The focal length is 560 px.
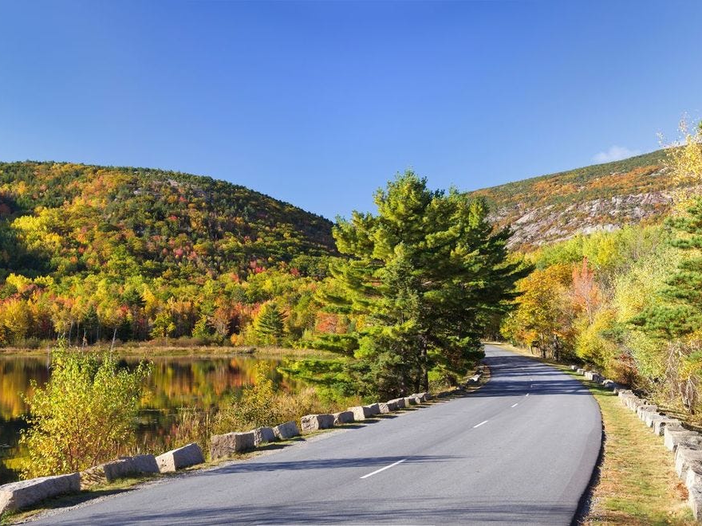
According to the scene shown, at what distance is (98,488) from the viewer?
9660 millimetres

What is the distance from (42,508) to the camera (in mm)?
8423

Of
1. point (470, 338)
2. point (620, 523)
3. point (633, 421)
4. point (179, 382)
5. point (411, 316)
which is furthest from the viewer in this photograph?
point (179, 382)

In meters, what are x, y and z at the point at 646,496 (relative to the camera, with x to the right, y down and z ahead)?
(5.01, 3.96, 9.57)

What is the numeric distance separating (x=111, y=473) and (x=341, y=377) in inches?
801

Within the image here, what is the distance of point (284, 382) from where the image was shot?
159 feet

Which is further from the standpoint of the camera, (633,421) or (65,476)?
(633,421)

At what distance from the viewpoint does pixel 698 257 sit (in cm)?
1758

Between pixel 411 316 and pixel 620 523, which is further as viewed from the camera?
pixel 411 316

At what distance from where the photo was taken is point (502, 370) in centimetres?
4634

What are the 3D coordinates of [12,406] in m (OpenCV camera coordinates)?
(-21.91, 9.32, 36.13)

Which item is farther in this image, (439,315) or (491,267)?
(491,267)

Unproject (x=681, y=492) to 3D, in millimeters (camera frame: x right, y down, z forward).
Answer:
(5699, 3953, 9736)

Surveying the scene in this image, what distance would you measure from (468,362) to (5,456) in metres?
24.9

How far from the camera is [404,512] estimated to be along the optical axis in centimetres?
795

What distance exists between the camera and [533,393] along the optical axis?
2798 cm

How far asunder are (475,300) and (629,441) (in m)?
18.1

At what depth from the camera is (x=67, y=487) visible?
363 inches

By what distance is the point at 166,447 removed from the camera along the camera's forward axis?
19935mm

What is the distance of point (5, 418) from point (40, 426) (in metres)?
19.3

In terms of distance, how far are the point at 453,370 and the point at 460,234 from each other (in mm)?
8007

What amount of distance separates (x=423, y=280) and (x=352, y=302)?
13.8 ft

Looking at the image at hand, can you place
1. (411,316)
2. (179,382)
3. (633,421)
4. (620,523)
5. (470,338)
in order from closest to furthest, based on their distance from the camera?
(620,523) < (633,421) < (411,316) < (470,338) < (179,382)
